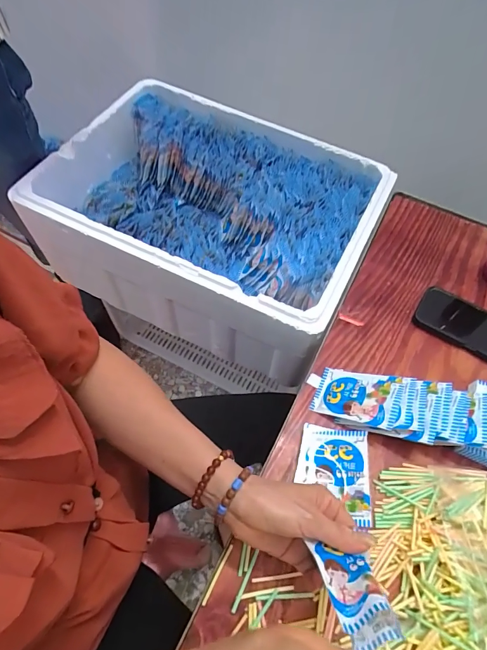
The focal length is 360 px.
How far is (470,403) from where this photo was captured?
426 millimetres

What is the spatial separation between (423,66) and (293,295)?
0.33 m

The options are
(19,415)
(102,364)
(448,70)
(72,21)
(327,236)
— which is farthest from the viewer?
(72,21)

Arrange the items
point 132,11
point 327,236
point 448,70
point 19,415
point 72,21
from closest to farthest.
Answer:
1. point 19,415
2. point 448,70
3. point 327,236
4. point 132,11
5. point 72,21

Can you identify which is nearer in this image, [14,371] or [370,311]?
[14,371]

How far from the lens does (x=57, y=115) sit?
111.6cm

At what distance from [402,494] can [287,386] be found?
324 mm

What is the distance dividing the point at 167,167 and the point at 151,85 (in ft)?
0.53

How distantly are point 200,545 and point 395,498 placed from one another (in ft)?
2.21

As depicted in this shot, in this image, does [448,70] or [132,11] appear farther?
[132,11]

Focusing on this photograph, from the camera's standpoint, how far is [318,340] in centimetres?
54.0

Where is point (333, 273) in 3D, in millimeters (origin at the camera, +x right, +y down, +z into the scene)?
(141, -78, 574)

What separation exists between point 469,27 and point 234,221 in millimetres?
425

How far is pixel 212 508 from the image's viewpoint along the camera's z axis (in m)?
0.32

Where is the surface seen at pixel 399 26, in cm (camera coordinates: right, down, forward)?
(14.0, -26.4, 35.2)

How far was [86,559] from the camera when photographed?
35.6cm

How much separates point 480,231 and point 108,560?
0.76 m

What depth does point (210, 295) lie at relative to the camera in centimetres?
57.2

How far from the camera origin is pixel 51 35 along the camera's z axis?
95.5 centimetres

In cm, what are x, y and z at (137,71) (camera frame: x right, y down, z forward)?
(-23.6, -56.1, 88.3)

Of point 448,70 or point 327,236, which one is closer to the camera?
point 448,70

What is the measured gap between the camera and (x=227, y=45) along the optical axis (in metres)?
0.53

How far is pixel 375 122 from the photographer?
63.7 centimetres
